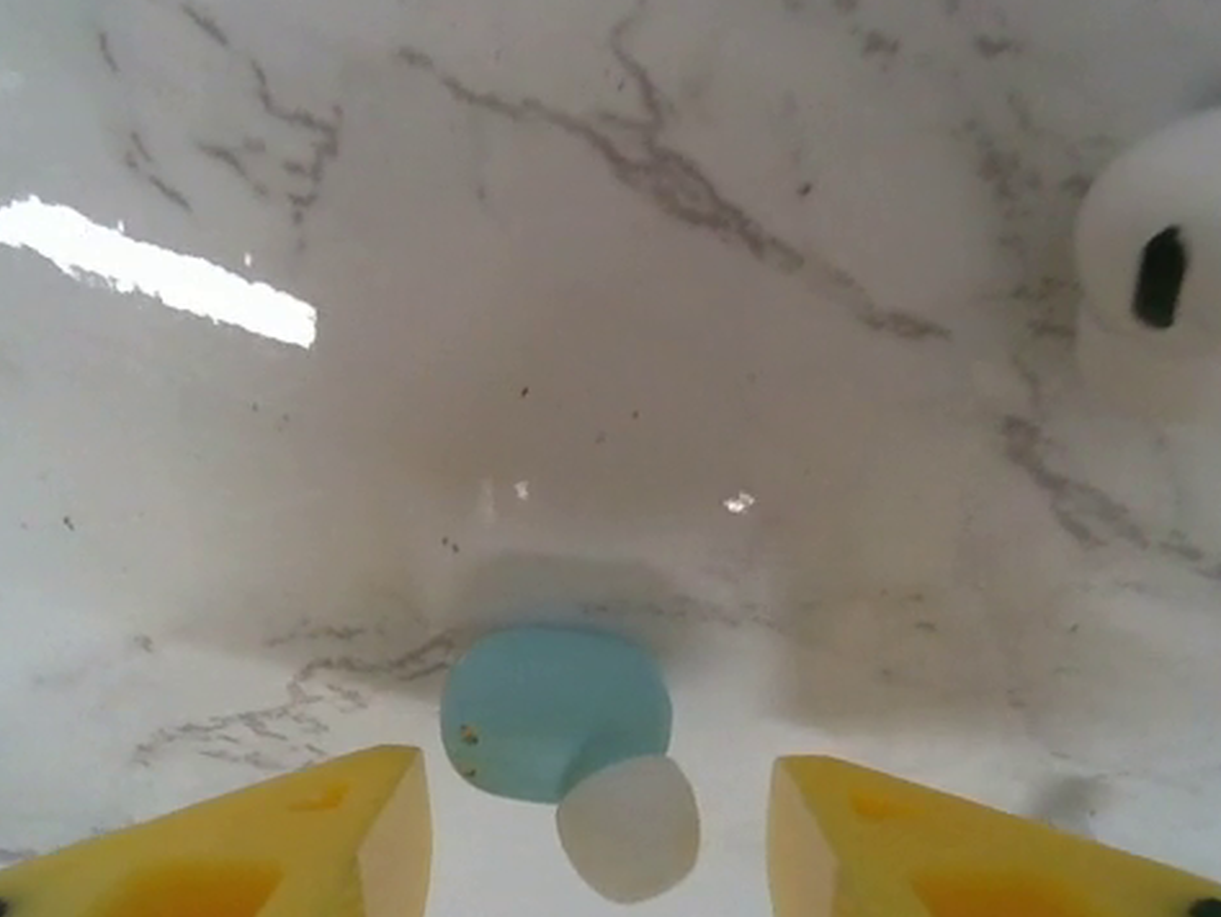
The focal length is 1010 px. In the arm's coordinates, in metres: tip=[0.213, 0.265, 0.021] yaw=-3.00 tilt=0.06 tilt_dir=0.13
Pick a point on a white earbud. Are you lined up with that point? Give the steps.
White earbud: at (1214, 248)
Where the gripper would land: (610, 784)
Error right in the image ≈ 0.038 m
Error up in the image ≈ 0.054 m
Image right, in the arm's axes = (cos(yaw), sin(yaw)) = (cos(-3.00), sin(-3.00)) = (-0.990, -0.141)
Image up, in the arm's axes = (-sin(yaw), cos(yaw)) = (0.141, -0.990)
Move = error right × image right + error up × image up = 0.038 × (-0.990, -0.141) + 0.054 × (0.141, -0.990) = (-0.030, -0.059) m
Goal = tip + move = (0.213, 0.265) + (-0.030, -0.059) = (0.183, 0.206) m
Length of the move = √((-0.030)² + (-0.059)²) = 0.066 m
Lined up (within 0.02 m)? 0.066 ≥ 0.02, so no
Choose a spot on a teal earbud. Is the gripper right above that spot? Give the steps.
Teal earbud: at (544, 717)
Where the gripper would land: (610, 784)
Error right in the image ≈ -0.006 m
Error up in the image ≈ 0.009 m
Image right, in the arm's axes = (cos(yaw), sin(yaw)) = (cos(-3.00), sin(-3.00)) = (-0.990, -0.141)
Image up, in the arm's axes = (-sin(yaw), cos(yaw)) = (0.141, -0.990)
Move = error right × image right + error up × image up = -0.006 × (-0.990, -0.141) + 0.009 × (0.141, -0.990) = (0.007, -0.008) m
Goal = tip + move = (0.213, 0.265) + (0.007, -0.008) = (0.220, 0.257) m
Length of the move = √(0.007² + (-0.008)²) = 0.011 m
Lined up (within 0.02 m)? 0.011 < 0.02, so yes
